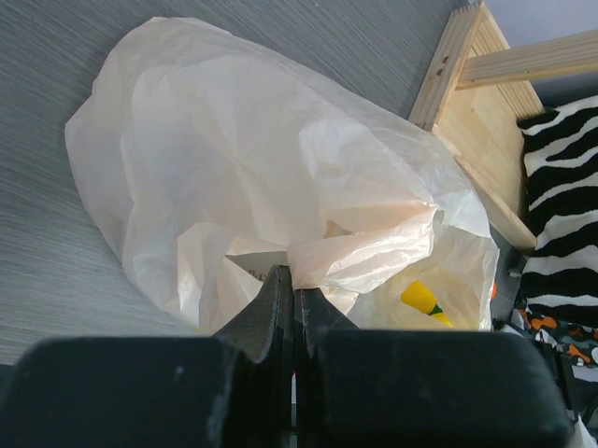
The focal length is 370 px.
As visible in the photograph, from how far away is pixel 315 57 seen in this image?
1.472ft

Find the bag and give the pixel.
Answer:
(281,158)

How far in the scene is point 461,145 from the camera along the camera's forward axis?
0.64 m

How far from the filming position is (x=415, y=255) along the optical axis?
134mm

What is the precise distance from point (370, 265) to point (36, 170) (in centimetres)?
30.4

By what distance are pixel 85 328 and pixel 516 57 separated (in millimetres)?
599

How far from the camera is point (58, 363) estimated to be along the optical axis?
0.106 feet

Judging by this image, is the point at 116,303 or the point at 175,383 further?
the point at 116,303

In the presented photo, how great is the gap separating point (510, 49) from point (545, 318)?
2.039 ft

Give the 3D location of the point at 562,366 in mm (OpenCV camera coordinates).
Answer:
(307, 164, 423)

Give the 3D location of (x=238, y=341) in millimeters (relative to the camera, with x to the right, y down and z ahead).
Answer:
(-13, 24, 76)

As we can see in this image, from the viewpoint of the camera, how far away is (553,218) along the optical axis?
2.415ft

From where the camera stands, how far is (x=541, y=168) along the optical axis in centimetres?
74.7

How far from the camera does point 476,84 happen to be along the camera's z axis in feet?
1.72

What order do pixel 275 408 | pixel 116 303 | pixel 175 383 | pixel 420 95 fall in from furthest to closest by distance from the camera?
pixel 420 95
pixel 116 303
pixel 275 408
pixel 175 383

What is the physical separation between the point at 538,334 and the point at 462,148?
0.49 m

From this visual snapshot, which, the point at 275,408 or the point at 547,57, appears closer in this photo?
the point at 275,408

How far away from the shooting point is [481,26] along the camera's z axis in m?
0.56
